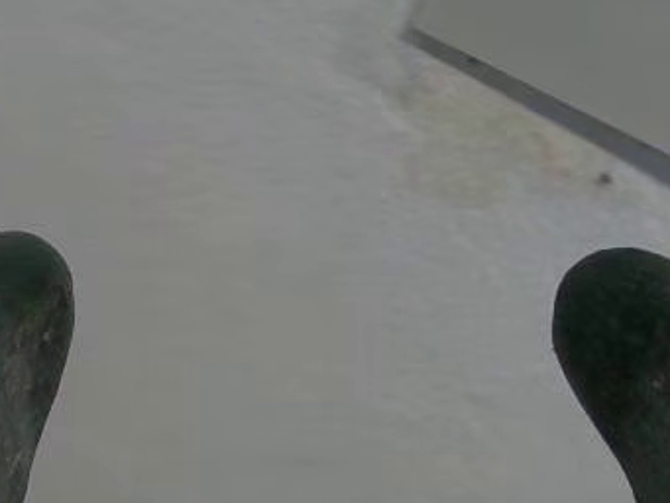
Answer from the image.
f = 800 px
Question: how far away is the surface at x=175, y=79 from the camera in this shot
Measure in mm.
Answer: About 322 millimeters

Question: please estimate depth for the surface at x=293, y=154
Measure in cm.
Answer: About 32.7 centimeters

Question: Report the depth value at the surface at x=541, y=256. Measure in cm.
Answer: About 32.8 centimeters

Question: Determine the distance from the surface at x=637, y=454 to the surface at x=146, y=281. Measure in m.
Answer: About 0.300 meters

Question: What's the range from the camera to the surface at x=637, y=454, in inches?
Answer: About 3.6 inches

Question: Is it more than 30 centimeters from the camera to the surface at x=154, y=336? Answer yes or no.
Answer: Yes

